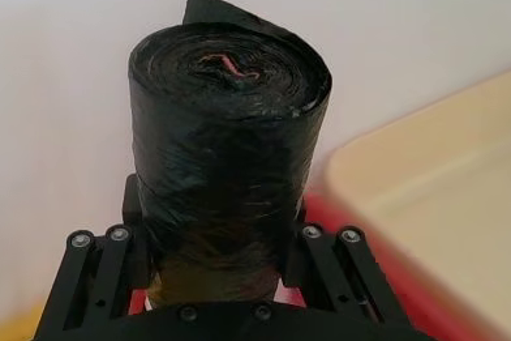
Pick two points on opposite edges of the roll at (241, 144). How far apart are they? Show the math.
True size ≈ 4.9 cm
Edge pixels: (133, 150), (315, 140)
Apparent size = sqrt((315 - 133)^2 + (150 - 140)^2) = 182 px
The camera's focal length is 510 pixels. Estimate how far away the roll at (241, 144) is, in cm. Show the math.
Distance from the camera = focal length * true size / apparent size = 510 * 4.9 / 182 = 13.7 cm
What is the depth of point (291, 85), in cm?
13.0
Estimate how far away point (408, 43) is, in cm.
46.4
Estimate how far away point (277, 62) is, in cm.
13.8
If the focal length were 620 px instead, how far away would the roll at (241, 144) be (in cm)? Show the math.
Distance from the camera = focal length * true size / apparent size = 620 * 4.9 / 182 = 16.7 cm
